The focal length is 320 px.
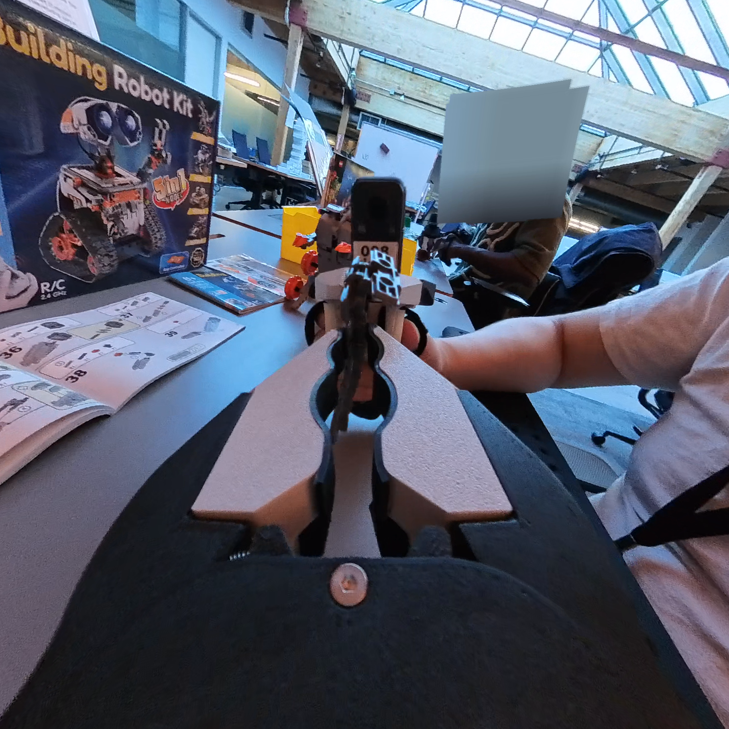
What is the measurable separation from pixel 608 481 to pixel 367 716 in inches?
26.95

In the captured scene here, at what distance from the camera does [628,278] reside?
3.573ft

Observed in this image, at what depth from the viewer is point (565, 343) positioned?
392 millimetres

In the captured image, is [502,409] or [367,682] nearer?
[367,682]

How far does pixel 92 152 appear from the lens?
0.952ft

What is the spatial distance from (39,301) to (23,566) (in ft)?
0.878

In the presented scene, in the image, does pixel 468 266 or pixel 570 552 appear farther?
pixel 468 266

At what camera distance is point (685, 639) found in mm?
222

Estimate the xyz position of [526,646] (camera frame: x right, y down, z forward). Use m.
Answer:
(0.022, 0.038, 0.045)

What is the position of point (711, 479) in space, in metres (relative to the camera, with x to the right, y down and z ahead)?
(0.255, 0.083, 0.244)

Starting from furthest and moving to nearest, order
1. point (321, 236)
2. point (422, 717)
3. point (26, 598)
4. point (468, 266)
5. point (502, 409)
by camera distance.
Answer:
point (468, 266), point (321, 236), point (502, 409), point (26, 598), point (422, 717)

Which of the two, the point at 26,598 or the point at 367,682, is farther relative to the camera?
the point at 26,598

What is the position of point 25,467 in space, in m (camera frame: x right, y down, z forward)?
(-0.186, 0.056, 0.175)

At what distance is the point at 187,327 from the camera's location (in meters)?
0.343

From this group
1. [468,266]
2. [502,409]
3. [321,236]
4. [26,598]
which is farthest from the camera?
[468,266]

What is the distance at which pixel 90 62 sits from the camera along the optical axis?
0.859ft

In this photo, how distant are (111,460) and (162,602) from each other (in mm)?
192

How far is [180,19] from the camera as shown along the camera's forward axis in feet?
14.852

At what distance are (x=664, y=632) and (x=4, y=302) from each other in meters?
0.528

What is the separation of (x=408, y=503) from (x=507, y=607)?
0.96 inches

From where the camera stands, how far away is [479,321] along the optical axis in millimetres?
1253

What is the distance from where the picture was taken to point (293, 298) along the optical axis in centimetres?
49.7

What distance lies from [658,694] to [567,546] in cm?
1.9
